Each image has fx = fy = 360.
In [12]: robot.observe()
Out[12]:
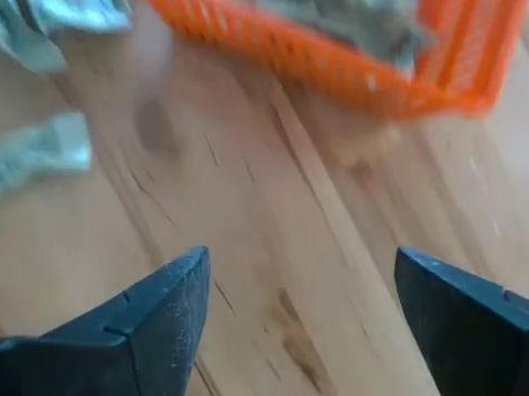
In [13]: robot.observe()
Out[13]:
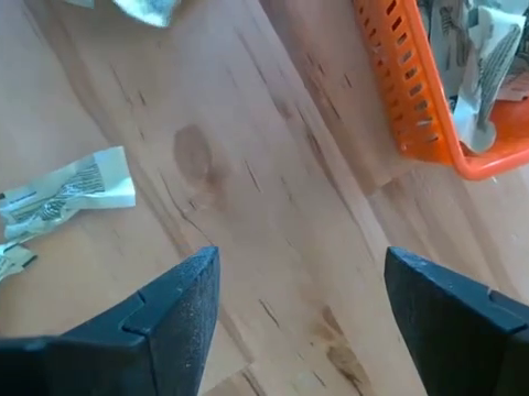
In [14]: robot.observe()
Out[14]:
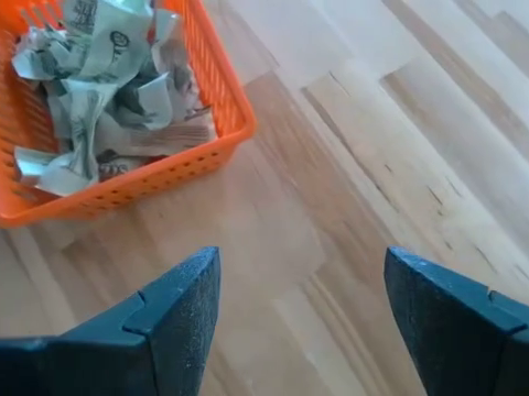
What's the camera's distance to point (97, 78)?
around 17.5 centimetres
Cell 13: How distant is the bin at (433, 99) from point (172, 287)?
around 11.7 centimetres
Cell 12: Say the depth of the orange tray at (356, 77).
around 14.4 centimetres
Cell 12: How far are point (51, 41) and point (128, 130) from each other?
around 5.7 centimetres
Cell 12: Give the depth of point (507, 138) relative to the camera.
around 18.6 centimetres
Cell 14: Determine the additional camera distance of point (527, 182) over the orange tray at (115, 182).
around 5.9 centimetres
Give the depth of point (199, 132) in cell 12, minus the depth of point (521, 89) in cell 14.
-5.7 centimetres
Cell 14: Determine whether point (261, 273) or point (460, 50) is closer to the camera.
point (261, 273)
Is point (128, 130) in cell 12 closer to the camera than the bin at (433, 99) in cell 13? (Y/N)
N
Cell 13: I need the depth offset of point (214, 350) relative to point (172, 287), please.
around 9.5 centimetres
